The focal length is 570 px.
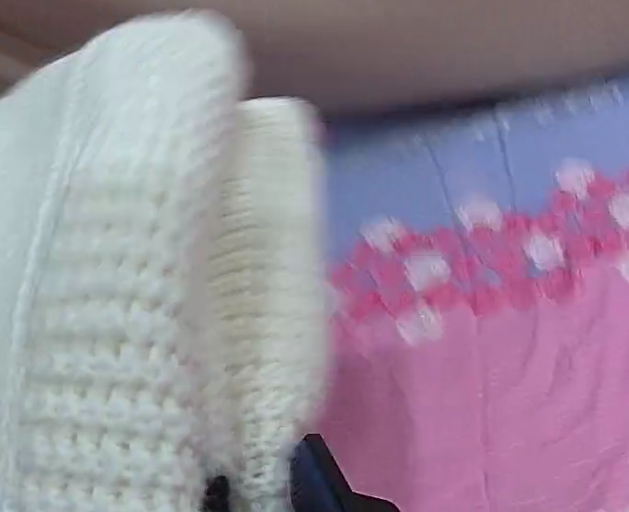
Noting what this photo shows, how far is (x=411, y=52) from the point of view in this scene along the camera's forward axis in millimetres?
545

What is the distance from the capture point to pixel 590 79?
1.837 ft

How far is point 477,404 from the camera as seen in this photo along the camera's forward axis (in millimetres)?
386

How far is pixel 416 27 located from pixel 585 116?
203mm

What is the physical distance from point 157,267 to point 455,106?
60.0 centimetres

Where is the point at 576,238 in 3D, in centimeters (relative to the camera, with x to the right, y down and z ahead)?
(22.9, -1.9, 45.6)

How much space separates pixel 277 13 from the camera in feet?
1.68

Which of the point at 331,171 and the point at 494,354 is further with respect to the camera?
the point at 331,171

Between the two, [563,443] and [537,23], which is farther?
[537,23]

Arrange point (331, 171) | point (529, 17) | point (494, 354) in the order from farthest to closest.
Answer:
point (331, 171), point (529, 17), point (494, 354)

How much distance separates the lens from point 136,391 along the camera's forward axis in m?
0.09

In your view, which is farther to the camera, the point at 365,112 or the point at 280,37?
the point at 365,112

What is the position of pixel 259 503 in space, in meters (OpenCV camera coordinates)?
(-0.009, 0.051, 0.110)

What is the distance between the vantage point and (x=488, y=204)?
51.7 centimetres

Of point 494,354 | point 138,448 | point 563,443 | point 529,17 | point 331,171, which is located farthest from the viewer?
point 331,171

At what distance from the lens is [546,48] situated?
1.723 ft

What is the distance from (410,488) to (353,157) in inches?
15.47

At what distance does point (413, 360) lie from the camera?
0.43 meters

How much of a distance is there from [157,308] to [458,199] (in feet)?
1.56

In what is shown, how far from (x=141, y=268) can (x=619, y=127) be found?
0.57 m

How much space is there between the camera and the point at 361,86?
59.8 cm

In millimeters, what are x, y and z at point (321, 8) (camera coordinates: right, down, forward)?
(18, -232, 507)

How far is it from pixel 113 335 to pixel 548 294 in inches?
15.96
